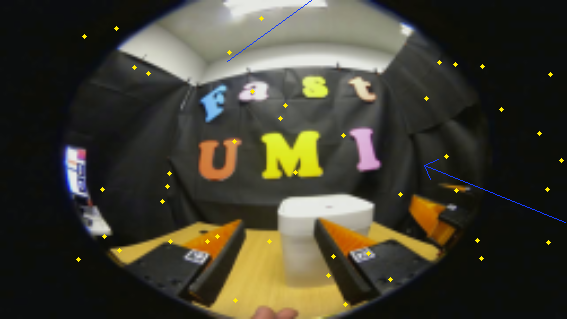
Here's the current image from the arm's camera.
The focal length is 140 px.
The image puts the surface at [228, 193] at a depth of 79.4 cm.
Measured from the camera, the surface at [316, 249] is 23.0 cm away.
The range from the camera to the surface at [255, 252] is 46.3 cm.
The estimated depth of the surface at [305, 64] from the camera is 102.6 cm.
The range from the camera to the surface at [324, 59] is 102.6 cm.
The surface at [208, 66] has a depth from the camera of 125.2 cm.
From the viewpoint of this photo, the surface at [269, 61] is 111.0 cm away.
